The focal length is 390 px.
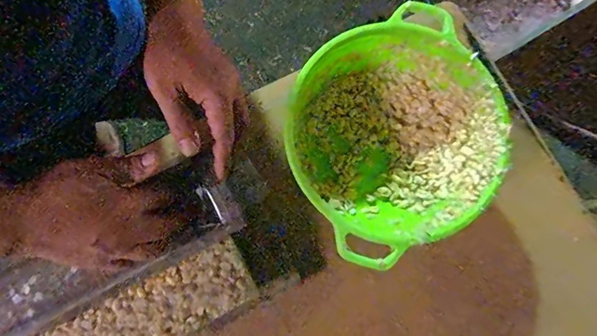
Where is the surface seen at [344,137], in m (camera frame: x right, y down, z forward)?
(0.051, -0.036, 0.465)

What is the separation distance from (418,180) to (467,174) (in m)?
0.051

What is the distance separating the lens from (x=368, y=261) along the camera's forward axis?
375 millimetres

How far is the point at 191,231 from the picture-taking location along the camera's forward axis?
1.243ft

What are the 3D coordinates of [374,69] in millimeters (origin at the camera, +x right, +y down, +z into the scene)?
(87, -117, 466)

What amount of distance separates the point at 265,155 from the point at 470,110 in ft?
0.716

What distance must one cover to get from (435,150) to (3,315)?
49.0 centimetres

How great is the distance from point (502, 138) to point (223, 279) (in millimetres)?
299

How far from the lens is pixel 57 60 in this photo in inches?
13.49

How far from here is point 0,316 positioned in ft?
1.235

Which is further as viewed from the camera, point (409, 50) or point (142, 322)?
point (409, 50)

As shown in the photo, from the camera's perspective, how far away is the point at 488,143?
412mm

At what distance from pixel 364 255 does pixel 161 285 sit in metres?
0.194

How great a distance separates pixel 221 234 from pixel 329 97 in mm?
198

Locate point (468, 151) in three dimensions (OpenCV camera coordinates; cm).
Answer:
(17.1, -1.9, 43.1)

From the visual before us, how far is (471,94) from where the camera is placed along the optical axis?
422 millimetres

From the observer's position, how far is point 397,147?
0.466 meters

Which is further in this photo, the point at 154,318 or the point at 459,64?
the point at 459,64

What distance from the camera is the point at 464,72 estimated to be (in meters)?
0.408

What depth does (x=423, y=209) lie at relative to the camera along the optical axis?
0.445 meters

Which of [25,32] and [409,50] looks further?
[409,50]
